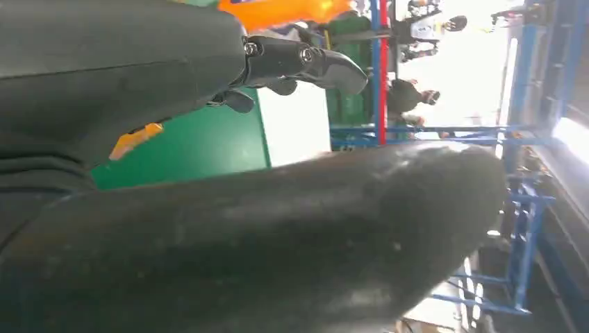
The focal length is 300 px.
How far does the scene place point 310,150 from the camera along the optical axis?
1.153m
